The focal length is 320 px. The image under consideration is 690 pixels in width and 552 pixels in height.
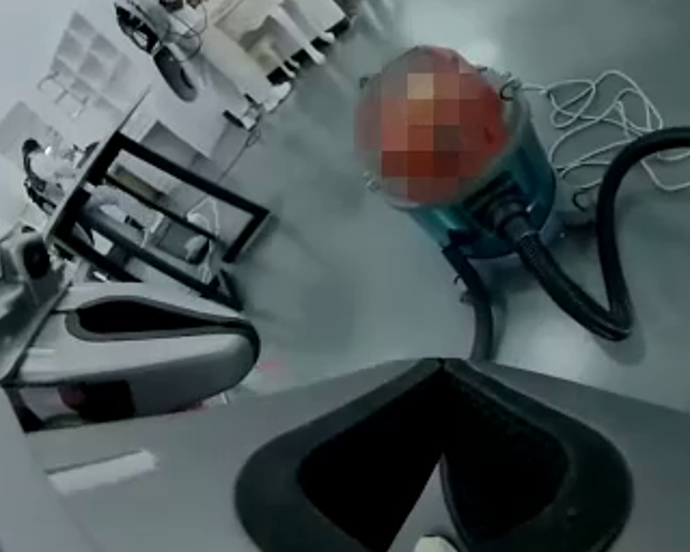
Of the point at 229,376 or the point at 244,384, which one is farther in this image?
the point at 244,384

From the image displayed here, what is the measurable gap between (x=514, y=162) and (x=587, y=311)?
0.25 m

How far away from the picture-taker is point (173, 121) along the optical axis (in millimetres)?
2822

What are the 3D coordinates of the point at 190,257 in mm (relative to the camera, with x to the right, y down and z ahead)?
(-915, -82, 1978)

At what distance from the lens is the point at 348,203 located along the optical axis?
1196mm

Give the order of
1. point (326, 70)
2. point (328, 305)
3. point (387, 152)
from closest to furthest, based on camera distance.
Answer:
1. point (387, 152)
2. point (328, 305)
3. point (326, 70)

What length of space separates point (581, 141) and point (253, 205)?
4.462 ft

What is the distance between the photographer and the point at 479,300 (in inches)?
24.32

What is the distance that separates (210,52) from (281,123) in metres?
0.77

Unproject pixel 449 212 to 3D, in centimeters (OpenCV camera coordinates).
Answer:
(18.6, -11.1, 56.0)

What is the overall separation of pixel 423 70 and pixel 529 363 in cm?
58.0

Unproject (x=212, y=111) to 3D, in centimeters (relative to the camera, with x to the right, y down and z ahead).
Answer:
(-141.2, -155.8, 305.6)

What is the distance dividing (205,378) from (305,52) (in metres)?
3.08

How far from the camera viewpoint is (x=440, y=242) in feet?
2.16

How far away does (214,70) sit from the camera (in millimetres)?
2160

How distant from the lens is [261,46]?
7.463 ft

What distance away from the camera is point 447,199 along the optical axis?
0.45 m

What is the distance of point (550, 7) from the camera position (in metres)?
0.81

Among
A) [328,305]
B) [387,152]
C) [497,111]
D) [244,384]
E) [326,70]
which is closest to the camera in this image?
[497,111]

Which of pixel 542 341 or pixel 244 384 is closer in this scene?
pixel 542 341

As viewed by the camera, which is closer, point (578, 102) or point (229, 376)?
point (229, 376)

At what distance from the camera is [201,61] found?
6.830 ft

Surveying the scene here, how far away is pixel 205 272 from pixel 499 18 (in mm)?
1938
